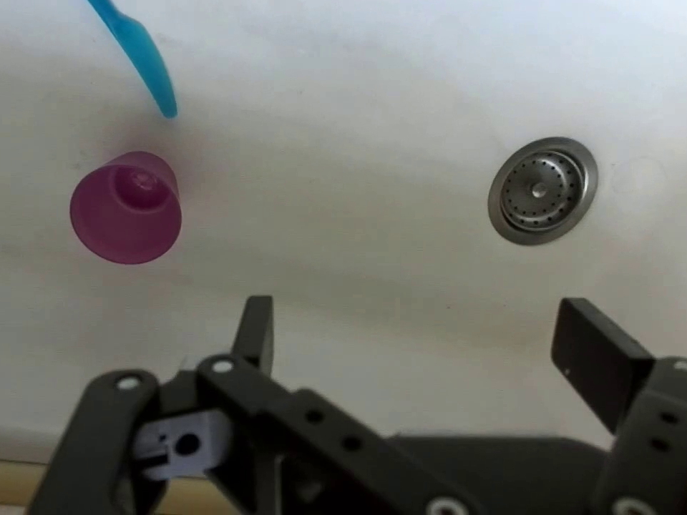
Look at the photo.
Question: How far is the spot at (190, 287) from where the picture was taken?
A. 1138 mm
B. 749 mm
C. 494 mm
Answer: C

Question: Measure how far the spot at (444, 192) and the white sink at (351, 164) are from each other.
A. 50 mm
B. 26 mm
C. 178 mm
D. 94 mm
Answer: D

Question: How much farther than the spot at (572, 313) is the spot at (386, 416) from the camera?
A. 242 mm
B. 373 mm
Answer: B

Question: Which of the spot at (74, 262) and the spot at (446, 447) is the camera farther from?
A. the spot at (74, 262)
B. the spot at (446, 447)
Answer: A

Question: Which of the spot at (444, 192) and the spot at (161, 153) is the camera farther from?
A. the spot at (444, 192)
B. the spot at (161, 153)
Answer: A

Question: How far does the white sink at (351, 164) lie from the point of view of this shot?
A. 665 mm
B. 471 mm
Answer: B

